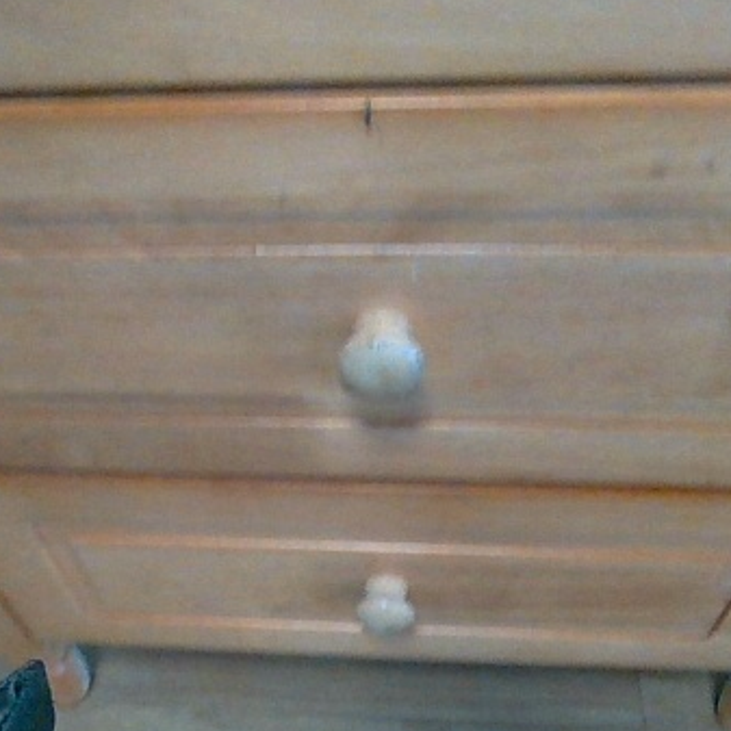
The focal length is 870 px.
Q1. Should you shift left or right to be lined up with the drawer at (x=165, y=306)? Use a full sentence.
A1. Measured against the claw, the drawer at (x=165, y=306) lies left.

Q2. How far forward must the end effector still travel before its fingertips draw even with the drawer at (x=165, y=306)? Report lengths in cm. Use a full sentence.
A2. The drawer at (x=165, y=306) lies ahead of the gripper tips, along the gripper axis, by 16.5cm.

